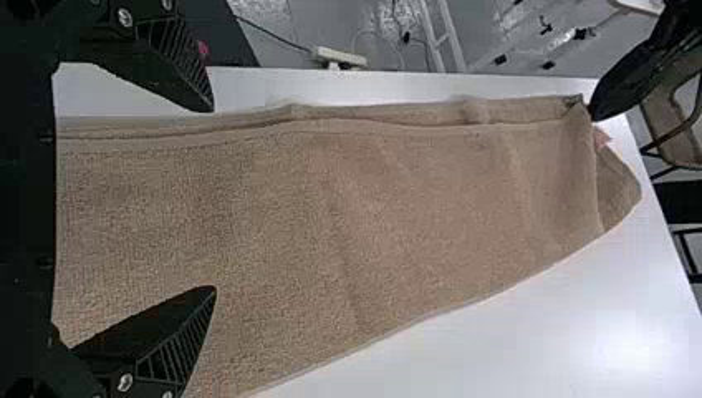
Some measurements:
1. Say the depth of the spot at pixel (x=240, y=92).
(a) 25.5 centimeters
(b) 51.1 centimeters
(a)
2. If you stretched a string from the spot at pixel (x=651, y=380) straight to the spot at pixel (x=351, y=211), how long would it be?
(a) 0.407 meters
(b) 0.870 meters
(a)
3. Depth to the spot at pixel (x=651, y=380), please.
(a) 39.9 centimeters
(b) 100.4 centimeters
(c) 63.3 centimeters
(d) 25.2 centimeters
(a)
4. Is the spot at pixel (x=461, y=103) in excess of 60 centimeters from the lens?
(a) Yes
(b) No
(b)
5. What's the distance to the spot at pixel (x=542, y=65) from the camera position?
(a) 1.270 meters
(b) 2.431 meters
(a)
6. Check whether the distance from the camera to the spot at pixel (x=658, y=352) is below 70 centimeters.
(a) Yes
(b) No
(a)
